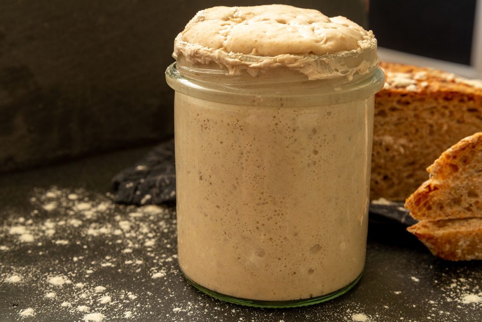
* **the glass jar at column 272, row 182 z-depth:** 0.430 metres
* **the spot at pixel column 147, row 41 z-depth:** 0.622 metres
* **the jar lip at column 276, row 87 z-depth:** 0.416 metres
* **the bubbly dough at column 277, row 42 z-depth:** 0.412 metres
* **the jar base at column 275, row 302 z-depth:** 0.452 metres
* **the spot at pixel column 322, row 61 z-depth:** 0.414 metres
